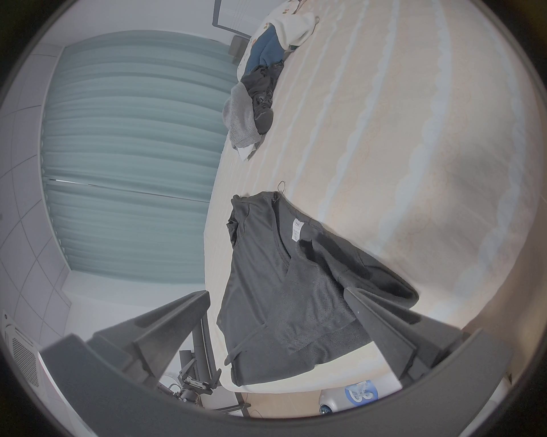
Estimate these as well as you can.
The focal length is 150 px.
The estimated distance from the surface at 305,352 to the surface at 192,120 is 173.2 cm.
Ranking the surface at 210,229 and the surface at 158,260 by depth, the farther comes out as the surface at 158,260.
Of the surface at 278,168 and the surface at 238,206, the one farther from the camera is the surface at 238,206.
